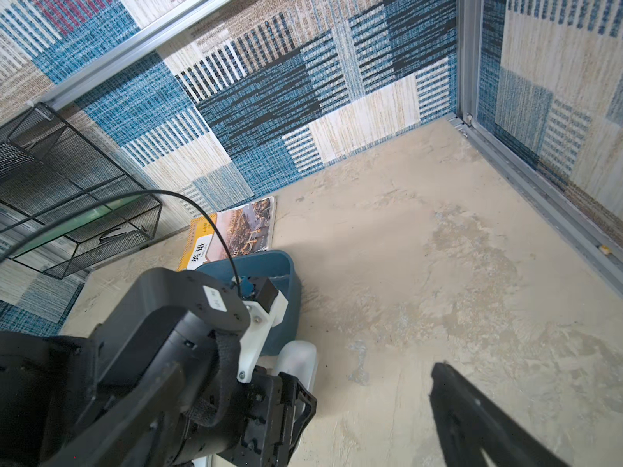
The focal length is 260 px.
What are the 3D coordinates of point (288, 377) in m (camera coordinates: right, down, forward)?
(-0.021, 0.121, 0.238)

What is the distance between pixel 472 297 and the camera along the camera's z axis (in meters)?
0.37

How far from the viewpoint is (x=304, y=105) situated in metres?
0.60

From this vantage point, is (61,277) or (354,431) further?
(61,277)

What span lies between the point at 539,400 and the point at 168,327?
37.1 cm

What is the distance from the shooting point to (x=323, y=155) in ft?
2.26

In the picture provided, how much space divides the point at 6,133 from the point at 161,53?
1.163 ft

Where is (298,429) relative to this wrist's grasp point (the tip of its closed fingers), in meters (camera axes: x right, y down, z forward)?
(-0.011, 0.125, 0.156)

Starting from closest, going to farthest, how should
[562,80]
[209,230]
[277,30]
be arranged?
[562,80], [277,30], [209,230]

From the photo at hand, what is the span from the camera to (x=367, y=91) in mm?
598

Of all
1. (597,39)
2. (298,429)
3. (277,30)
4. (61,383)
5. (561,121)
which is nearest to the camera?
(61,383)

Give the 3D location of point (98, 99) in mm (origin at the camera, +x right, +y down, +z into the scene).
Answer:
(-450, -265, 542)

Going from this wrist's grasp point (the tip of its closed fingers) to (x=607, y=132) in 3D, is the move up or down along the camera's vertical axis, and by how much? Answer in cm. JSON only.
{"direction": "up", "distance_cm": 17.0}

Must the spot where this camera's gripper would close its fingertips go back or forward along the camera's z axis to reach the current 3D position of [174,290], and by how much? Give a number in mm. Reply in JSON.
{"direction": "forward", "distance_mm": 54}

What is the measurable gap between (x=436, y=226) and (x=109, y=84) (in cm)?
68.9

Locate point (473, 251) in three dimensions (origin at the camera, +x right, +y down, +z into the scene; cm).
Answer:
(24.6, 2.5, 40.6)

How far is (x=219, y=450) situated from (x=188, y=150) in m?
0.61

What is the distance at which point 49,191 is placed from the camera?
0.65 metres

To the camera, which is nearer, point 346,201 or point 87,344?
point 87,344

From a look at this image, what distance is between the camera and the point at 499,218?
16.58 inches

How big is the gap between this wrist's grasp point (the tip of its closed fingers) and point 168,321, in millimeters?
90

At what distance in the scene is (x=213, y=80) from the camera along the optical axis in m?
0.55

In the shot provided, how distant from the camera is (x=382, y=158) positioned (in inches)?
24.28

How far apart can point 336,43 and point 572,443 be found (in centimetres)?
64.6

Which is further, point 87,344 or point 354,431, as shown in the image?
point 354,431

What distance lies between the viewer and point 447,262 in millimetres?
411

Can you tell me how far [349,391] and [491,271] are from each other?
25.5cm
